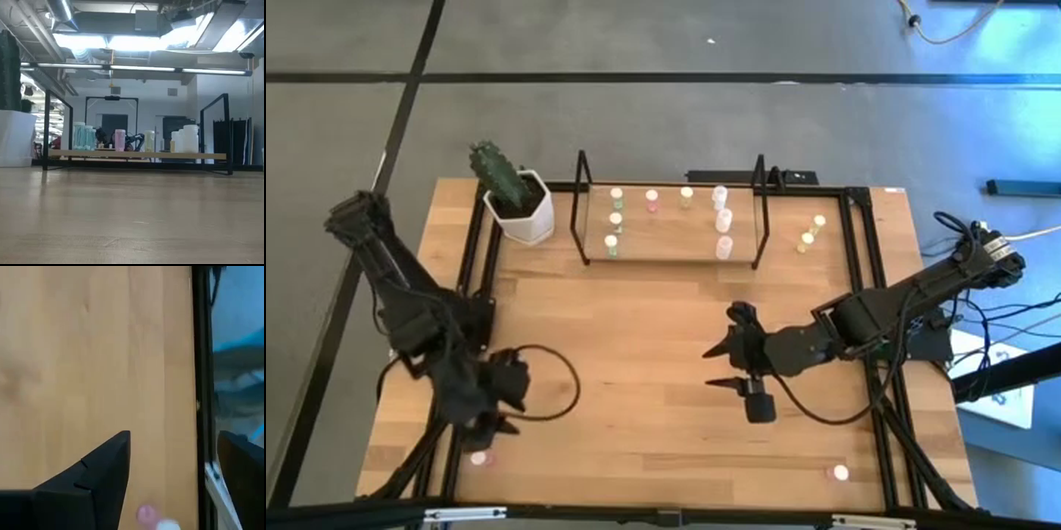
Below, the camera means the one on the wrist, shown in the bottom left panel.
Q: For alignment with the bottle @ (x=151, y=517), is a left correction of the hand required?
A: Yes.
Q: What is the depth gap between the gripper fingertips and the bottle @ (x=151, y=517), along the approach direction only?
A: Approximately 5 inches.
